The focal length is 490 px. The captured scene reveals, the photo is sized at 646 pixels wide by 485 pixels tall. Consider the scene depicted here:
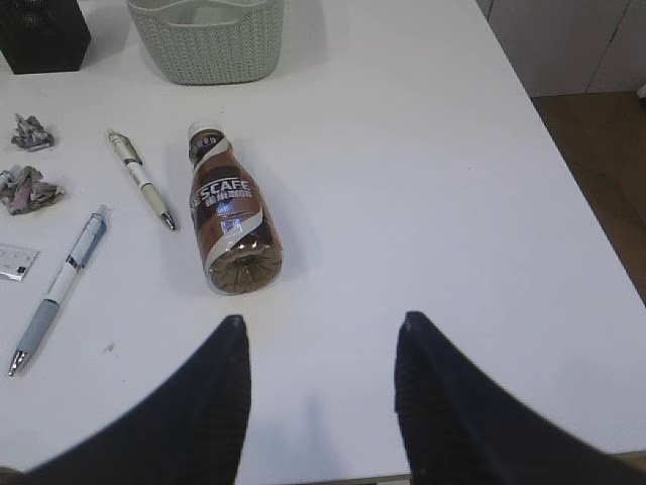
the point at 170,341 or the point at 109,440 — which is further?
the point at 170,341

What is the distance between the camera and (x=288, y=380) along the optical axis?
337 millimetres

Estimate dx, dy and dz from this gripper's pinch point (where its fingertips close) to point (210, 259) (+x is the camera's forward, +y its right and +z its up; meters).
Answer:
(0.220, -0.078, 0.001)

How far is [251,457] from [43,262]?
22.9 centimetres

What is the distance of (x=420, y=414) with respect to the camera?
0.098 m

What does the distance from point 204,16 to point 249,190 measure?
0.202 m

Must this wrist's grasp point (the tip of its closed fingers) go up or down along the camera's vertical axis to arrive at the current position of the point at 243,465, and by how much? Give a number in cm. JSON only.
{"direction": "down", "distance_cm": 12.3}

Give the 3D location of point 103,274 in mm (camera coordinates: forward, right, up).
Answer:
(390, -173, -40)

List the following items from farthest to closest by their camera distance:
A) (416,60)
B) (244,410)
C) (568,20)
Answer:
(568,20), (416,60), (244,410)

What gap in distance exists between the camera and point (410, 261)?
0.396 meters

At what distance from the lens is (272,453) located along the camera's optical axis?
0.310m

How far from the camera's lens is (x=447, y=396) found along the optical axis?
0.267 ft

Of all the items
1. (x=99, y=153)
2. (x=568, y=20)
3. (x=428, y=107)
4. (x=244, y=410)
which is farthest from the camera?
(x=568, y=20)

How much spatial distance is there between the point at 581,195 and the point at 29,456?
46.1cm

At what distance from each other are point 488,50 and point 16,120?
1.687 feet

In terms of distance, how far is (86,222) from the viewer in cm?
42.1

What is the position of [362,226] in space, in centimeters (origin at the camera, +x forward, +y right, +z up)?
(41.8, 3.2, -0.3)

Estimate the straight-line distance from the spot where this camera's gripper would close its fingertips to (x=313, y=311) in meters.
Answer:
0.252

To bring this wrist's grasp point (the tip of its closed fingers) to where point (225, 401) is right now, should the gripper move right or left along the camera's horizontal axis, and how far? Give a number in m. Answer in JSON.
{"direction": "left", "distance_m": 0.017}

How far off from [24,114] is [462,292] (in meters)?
0.463

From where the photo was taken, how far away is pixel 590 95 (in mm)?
1606

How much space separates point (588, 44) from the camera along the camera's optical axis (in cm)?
144.5

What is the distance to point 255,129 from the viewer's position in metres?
0.494

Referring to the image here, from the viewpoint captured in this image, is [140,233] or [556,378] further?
[140,233]

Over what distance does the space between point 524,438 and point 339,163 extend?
0.405 meters

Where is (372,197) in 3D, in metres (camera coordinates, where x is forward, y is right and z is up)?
(0.438, 0.042, 0.023)

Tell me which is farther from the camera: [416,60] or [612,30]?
[612,30]
